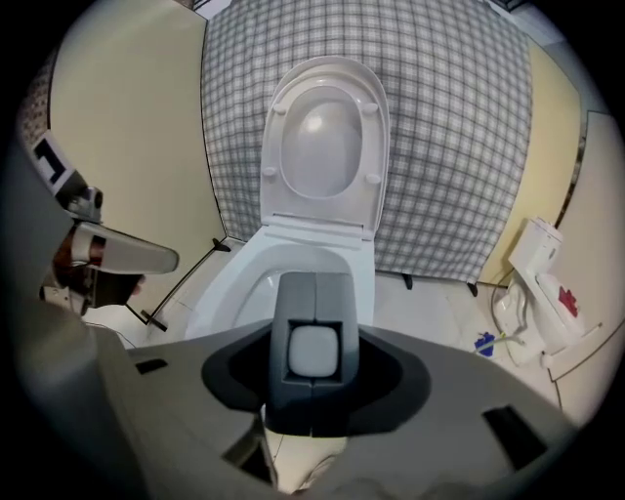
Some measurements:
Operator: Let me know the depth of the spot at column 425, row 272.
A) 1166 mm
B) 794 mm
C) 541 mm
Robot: B
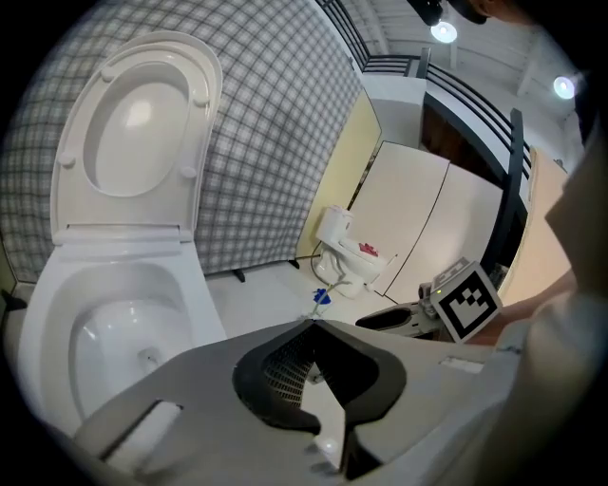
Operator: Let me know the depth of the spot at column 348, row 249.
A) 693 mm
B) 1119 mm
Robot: B
